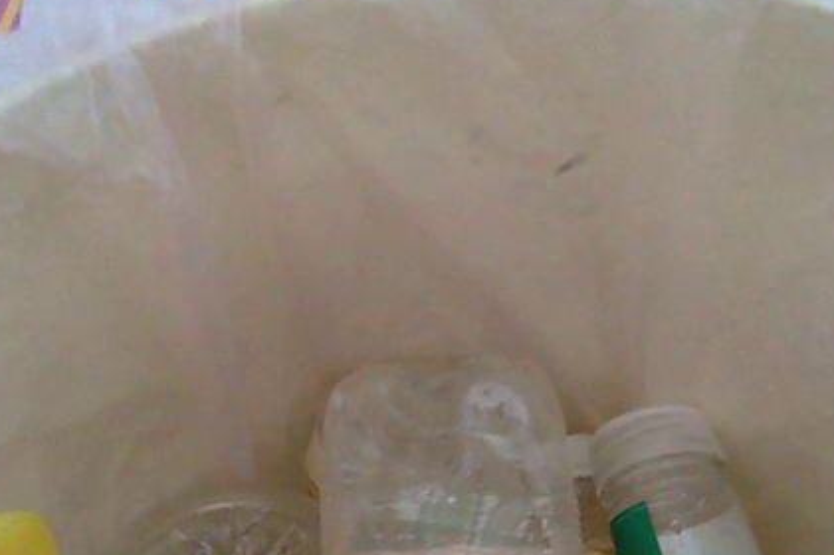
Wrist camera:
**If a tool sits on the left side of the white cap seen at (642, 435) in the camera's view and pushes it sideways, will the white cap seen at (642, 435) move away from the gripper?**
Yes.

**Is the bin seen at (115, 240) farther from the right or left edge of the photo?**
Right.

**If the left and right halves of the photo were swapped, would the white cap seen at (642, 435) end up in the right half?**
No.

